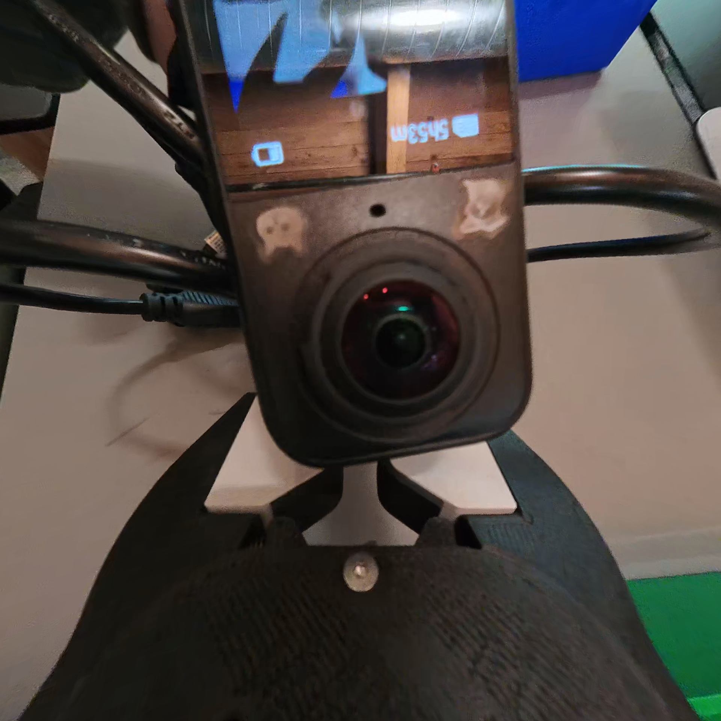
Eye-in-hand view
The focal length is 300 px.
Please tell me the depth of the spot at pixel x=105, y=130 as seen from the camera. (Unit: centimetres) 28.4
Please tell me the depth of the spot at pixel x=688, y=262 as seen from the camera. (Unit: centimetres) 23.6
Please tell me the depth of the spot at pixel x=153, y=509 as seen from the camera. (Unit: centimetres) 6.3
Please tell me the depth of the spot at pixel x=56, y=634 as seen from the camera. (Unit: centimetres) 18.1
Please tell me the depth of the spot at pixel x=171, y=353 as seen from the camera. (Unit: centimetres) 22.5
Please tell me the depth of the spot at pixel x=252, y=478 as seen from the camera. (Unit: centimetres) 6.9
